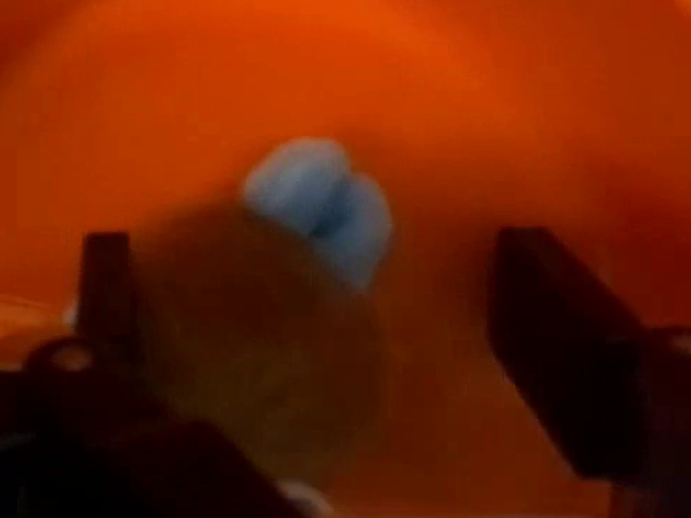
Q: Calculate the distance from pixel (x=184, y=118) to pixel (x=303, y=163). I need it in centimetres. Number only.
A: 2.1
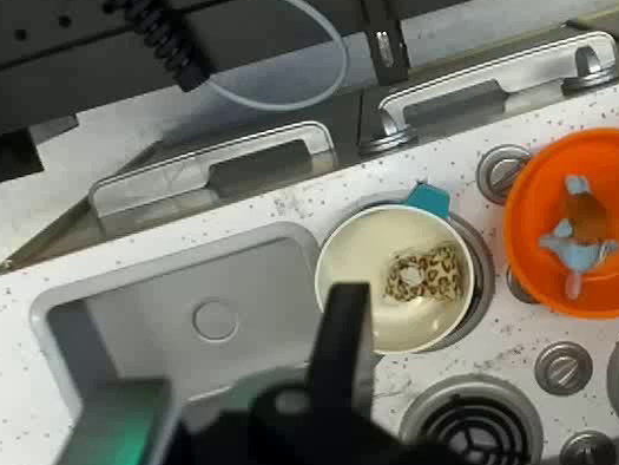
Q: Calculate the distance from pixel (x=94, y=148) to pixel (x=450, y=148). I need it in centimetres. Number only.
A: 76.4
